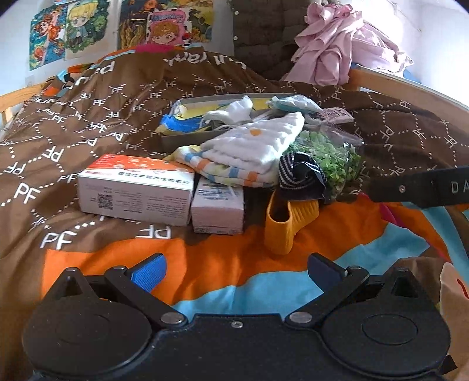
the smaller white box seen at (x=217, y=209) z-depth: 21.9 cm
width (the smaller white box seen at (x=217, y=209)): 5.2 cm
